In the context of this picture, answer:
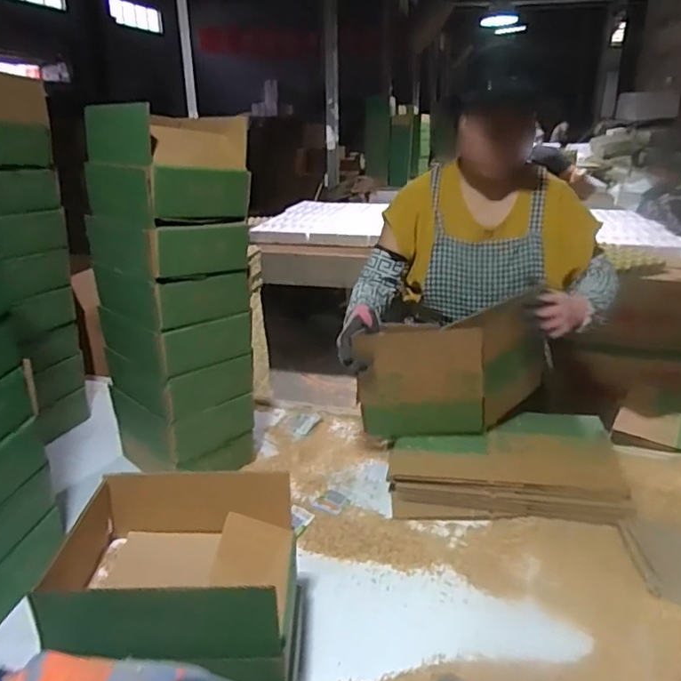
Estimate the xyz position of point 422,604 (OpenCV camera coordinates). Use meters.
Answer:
(0.129, 0.411, 0.877)

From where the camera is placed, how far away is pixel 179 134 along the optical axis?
98.1 cm

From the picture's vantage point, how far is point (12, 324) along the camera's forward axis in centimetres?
87.9

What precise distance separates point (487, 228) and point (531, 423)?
0.439 meters

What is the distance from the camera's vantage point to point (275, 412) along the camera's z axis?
4.753 ft

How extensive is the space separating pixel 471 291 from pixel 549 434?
35.2 centimetres

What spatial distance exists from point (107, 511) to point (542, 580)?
0.671m

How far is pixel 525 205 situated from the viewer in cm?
121.5

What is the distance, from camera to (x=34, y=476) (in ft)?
3.080

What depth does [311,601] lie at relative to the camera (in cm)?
88.0

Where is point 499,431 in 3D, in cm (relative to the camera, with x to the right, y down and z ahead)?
(34.0, 19.5, 119.2)

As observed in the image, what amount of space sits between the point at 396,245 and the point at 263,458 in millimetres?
576

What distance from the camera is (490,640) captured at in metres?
0.815

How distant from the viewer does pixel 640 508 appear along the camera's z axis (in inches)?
39.03

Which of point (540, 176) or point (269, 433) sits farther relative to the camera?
point (269, 433)

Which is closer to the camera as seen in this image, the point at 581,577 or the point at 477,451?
the point at 581,577

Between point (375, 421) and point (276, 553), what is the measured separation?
19.40 inches

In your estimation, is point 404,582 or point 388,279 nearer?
point 404,582

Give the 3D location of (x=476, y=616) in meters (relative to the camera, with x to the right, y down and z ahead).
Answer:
(0.208, 0.419, 0.854)

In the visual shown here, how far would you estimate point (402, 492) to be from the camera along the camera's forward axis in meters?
1.103

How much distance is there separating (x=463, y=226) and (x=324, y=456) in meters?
0.603

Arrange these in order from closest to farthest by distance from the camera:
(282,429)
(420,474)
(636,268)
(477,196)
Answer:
(420,474) < (477,196) < (282,429) < (636,268)

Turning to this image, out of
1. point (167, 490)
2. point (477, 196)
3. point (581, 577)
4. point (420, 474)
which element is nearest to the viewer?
point (167, 490)
